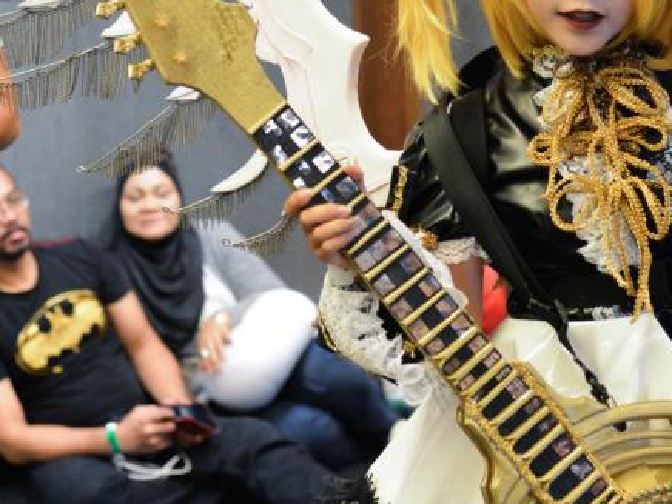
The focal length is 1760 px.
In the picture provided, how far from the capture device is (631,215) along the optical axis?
5.99ft

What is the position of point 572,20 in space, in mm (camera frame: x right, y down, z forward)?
(245, -239, 1804)

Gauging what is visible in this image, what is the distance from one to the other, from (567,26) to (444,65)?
174 millimetres

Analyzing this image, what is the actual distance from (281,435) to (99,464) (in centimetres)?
42

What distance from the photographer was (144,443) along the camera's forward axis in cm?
400

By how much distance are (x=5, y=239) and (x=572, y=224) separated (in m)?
2.48

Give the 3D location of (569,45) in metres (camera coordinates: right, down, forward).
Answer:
(0.24, -0.21, 1.81)

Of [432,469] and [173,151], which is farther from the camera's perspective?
[173,151]

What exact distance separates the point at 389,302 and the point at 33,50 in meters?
0.45

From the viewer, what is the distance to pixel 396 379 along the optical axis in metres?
1.80

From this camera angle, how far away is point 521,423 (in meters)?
1.69

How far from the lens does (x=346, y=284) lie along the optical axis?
182 centimetres

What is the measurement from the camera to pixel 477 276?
2.00 m

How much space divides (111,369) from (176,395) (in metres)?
0.16

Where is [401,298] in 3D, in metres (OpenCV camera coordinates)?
(0.06, 0.04, 1.72)

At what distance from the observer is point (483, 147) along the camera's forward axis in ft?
6.18

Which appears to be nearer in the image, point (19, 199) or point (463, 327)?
point (463, 327)

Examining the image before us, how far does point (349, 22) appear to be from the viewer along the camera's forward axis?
16.3 feet

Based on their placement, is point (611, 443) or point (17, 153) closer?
point (611, 443)

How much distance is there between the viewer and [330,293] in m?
1.82

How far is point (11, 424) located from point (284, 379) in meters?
0.68
